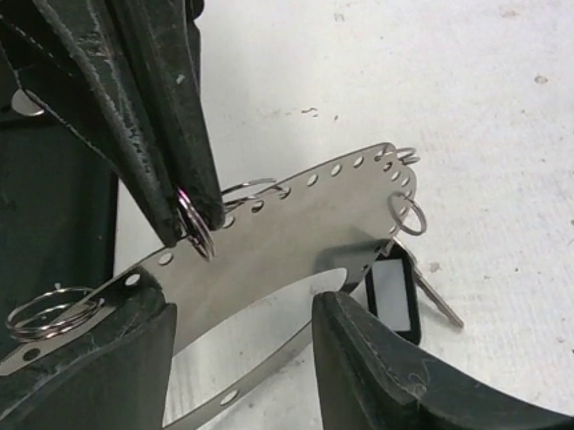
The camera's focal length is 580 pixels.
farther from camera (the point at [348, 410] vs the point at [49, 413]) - the point at [348, 410]
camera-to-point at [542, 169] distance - 30 cm
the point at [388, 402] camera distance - 8 cm
